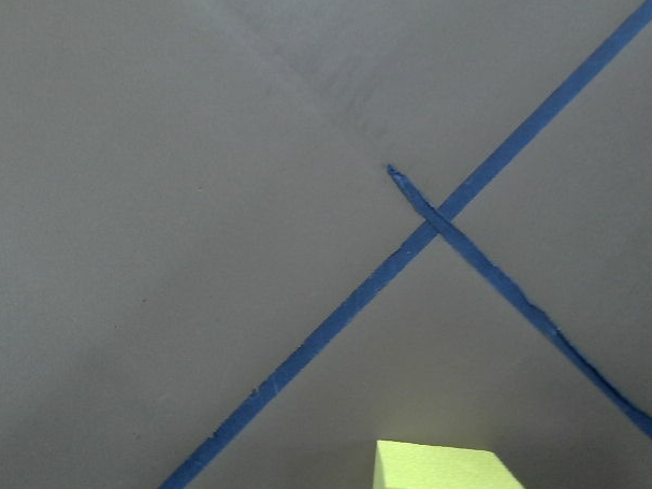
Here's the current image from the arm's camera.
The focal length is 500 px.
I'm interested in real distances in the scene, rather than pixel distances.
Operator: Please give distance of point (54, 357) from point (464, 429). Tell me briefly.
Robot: Around 220 mm.
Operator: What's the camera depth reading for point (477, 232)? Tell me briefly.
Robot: 263 mm.
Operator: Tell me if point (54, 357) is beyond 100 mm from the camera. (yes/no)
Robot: yes
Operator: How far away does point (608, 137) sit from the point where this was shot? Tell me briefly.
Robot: About 263 mm.
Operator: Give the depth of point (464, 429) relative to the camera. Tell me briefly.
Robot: 256 mm from the camera.
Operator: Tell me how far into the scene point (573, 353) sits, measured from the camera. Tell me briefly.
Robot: 256 mm, roughly.
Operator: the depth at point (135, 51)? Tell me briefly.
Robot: About 279 mm from the camera.
